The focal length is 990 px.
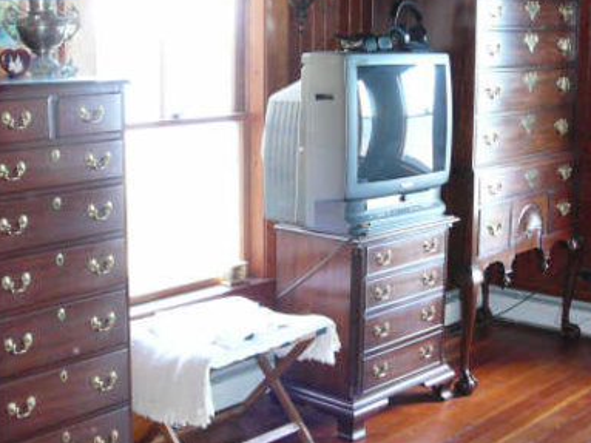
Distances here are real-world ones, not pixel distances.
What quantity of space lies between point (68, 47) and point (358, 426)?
6.05 feet

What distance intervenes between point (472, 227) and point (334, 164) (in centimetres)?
92

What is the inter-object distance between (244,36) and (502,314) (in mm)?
2364

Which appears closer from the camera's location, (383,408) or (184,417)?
(184,417)

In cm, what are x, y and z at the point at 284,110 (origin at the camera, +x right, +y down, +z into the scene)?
(-4, -44, 393)

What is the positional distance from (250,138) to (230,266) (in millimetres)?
563

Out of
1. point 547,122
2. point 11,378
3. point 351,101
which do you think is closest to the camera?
point 11,378

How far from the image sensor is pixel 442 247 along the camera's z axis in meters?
4.26

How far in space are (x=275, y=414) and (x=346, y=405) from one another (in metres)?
0.40

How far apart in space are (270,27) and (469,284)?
143cm

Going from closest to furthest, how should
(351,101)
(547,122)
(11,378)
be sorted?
(11,378) < (351,101) < (547,122)

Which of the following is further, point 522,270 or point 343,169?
point 522,270

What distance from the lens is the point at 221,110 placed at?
4164mm

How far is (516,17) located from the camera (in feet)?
14.8

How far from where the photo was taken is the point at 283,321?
370cm

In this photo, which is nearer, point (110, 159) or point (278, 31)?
point (110, 159)

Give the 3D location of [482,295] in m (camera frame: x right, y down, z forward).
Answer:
(1.05, 0.42, 5.65)

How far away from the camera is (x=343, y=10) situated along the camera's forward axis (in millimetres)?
4600

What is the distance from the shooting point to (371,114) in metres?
3.85

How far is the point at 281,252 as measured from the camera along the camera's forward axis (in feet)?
13.5

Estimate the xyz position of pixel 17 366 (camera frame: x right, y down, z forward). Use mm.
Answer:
(-829, 434, 2911)

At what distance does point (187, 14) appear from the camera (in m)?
3.94

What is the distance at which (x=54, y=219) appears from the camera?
2956mm
